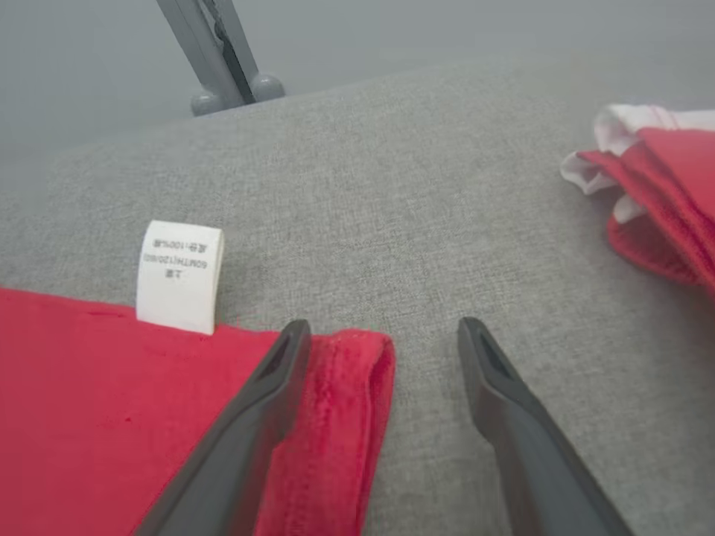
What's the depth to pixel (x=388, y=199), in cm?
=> approx. 15.7 cm
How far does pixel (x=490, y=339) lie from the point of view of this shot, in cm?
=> approx. 9.3 cm
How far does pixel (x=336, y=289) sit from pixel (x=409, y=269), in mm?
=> approx. 27 mm
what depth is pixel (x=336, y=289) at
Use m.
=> approx. 0.133 m
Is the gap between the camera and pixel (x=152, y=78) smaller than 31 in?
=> yep
